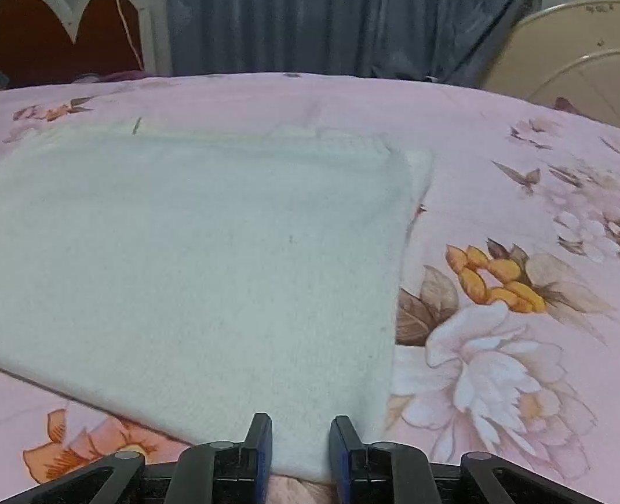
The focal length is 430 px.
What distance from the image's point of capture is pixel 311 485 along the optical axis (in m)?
0.135

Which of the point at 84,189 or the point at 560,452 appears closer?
the point at 560,452

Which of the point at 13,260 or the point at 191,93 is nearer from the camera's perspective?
the point at 13,260

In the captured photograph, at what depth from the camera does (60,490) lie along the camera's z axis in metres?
0.063

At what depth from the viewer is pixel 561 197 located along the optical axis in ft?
1.079

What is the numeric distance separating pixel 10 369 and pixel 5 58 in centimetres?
221.1

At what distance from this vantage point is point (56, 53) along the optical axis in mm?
1576

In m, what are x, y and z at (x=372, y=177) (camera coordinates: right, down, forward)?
(0.038, -0.047, 0.263)

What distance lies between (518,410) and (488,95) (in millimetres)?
470

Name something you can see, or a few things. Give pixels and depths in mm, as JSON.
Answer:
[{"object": "dark red headboard", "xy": [59, 32], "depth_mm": 1528}, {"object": "cloth", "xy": [186, 269], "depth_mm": 199}, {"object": "pink bedsheet", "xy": [562, 211], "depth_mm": 312}]

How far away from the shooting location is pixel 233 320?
173 mm

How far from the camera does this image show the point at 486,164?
367 mm

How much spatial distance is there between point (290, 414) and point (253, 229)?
102mm

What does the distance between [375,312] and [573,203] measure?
0.252m

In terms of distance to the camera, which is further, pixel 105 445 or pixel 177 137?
pixel 177 137

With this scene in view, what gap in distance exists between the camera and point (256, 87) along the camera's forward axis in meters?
0.499

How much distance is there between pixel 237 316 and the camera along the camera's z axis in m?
0.174

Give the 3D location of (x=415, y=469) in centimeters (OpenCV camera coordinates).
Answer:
(2.2, 4.4, 8.0)
